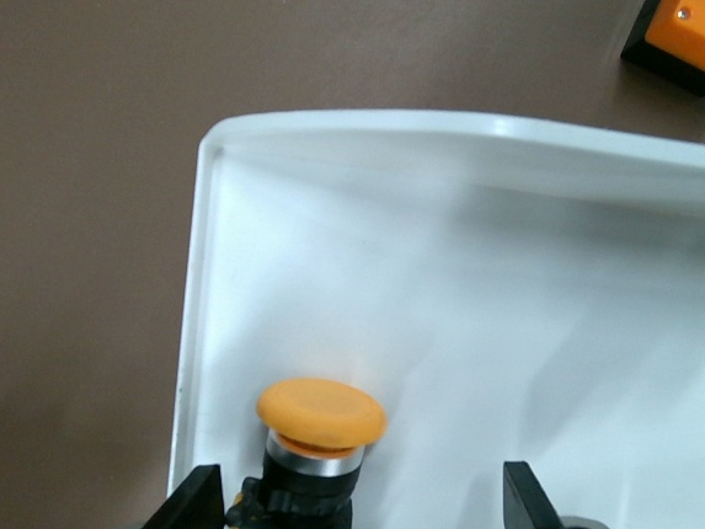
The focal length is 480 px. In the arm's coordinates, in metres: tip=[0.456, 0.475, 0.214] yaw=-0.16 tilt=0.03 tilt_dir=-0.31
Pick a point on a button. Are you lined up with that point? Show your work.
Button: pixel (314, 473)
Where the gripper would land: (362, 470)
Gap right in the picture ≈ -0.014 m
Gap up in the picture ≈ 0.008 m
Picture right, in the arm's axes = (cos(yaw), sin(yaw)) = (cos(-0.16), sin(-0.16)) = (0.987, -0.159)
Picture up, in the arm's axes = (-sin(yaw), cos(yaw)) = (0.159, 0.987)
Move = gap right · picture right + gap up · picture up = -0.014 · (0.987, -0.159) + 0.008 · (0.159, 0.987) = (-0.013, 0.010) m
Target = tip + move = (0.456, 0.475) + (-0.013, 0.010) = (0.443, 0.485) m
Length of the move = √((-0.013)² + 0.010²) = 0.016 m
Lined up (within 0.02 m)? 0.016 < 0.02, so yes
